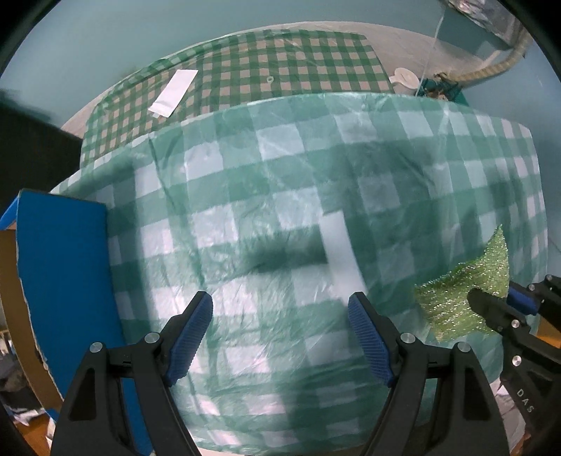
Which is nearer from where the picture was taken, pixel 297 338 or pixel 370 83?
pixel 297 338

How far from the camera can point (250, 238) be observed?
166mm

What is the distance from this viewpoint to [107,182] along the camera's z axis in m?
0.177

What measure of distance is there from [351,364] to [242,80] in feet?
2.283

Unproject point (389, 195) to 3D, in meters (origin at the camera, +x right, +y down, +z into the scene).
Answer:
(0.091, -0.034, 0.159)

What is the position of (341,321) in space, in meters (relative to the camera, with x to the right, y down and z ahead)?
(0.050, 0.069, 0.160)

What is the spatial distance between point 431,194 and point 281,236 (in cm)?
14.0

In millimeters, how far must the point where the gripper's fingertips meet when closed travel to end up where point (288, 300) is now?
37

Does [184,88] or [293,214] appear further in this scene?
[184,88]

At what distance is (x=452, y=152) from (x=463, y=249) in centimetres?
9.8

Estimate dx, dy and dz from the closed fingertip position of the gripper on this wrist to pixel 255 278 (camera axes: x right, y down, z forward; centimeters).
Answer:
(-1.8, -0.2, 3.5)

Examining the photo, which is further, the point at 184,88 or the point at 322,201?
the point at 184,88

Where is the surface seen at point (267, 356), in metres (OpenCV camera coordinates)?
(-0.010, 0.102, 0.163)

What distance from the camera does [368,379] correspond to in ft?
0.510

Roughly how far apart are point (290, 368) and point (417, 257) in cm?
14.5

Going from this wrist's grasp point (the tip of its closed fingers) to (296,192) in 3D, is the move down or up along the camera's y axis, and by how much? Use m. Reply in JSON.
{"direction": "up", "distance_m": 0.069}

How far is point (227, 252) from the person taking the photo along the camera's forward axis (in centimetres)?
16.7

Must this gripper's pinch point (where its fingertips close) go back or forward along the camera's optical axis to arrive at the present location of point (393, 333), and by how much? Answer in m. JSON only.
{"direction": "back", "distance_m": 0.057}

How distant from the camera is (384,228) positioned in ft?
0.521

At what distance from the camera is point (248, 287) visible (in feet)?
0.544

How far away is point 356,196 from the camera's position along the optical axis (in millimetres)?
161

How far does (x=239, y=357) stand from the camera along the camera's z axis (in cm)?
16.5

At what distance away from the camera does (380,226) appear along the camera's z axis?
0.522ft

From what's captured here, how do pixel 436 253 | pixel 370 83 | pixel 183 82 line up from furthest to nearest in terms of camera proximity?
pixel 183 82, pixel 370 83, pixel 436 253

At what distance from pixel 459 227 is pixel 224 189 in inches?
8.69

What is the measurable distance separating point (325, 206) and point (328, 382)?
0.155m

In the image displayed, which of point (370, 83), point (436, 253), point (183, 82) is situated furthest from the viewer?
point (183, 82)
